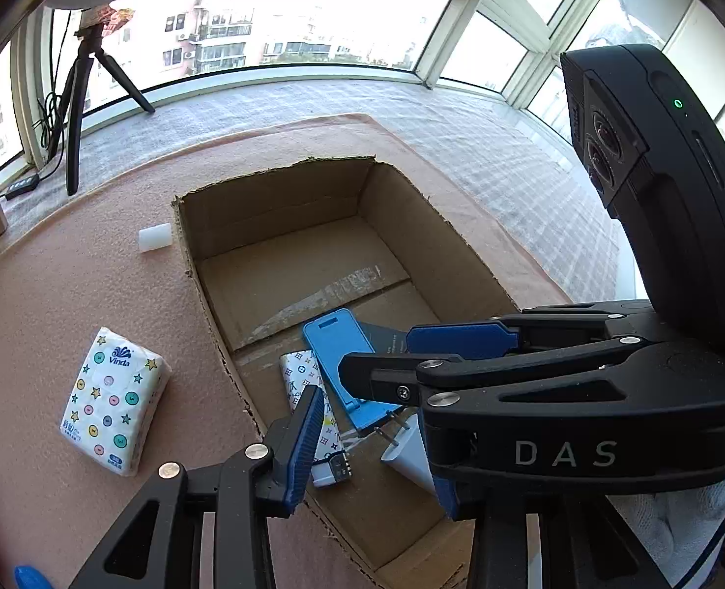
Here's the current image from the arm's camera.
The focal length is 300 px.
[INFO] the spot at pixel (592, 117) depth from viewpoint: 0.062 meters
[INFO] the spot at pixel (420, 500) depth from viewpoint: 0.158 meters
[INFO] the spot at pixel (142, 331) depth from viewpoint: 0.168 meters
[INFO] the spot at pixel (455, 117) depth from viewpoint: 0.608 meters
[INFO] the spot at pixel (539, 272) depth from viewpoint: 0.344 meters
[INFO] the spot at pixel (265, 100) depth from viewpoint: 0.395 meters
